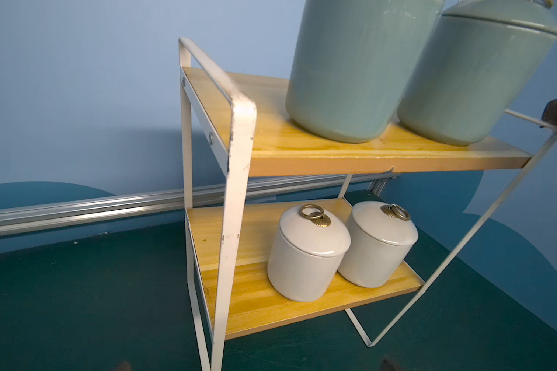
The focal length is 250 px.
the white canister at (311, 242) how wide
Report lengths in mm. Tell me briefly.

The white canister at (311, 242) has a width of 67 millimetres.

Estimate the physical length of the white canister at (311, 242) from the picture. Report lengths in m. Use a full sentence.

The longest side of the white canister at (311, 242) is approximately 0.095 metres.

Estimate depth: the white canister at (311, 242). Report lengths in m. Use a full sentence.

The distance between the lens and the white canister at (311, 242) is 0.230 metres.

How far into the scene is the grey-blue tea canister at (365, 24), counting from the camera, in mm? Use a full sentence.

The grey-blue tea canister at (365, 24) has a depth from the camera of 122 millimetres.

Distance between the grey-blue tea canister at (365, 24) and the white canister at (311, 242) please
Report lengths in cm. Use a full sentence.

The vector from the grey-blue tea canister at (365, 24) to the white canister at (311, 242) has a length of 15.5 centimetres.

